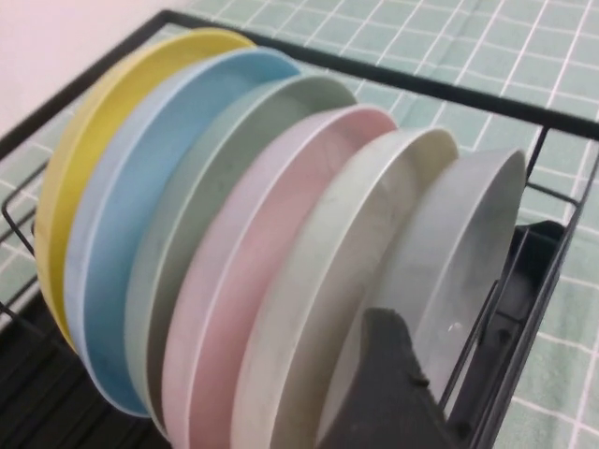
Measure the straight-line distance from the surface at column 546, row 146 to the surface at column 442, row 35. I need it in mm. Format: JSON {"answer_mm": 167}
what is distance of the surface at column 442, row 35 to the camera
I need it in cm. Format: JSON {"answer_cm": 53.4}
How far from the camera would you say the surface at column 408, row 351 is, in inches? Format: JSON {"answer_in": 3.7}
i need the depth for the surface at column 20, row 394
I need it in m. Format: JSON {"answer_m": 0.368}
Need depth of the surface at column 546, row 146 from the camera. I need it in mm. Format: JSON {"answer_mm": 430}
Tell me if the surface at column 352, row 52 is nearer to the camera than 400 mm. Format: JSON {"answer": false}
